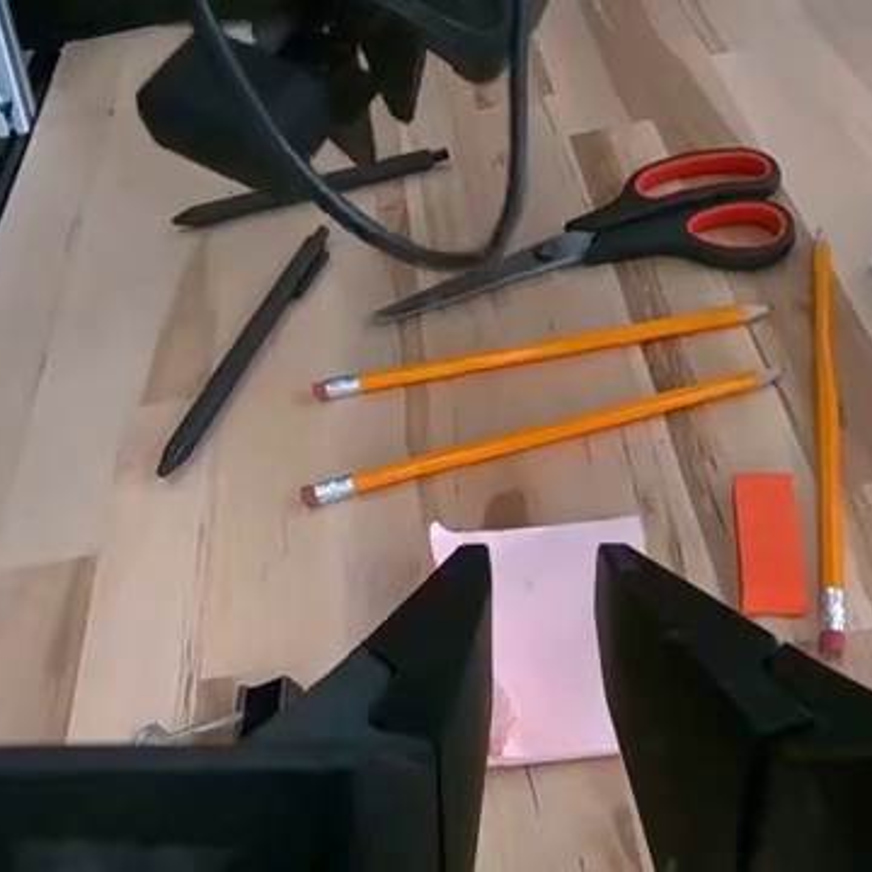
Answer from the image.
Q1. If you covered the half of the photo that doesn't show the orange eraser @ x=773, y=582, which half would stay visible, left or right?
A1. right

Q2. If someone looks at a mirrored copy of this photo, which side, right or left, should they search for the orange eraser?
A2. left

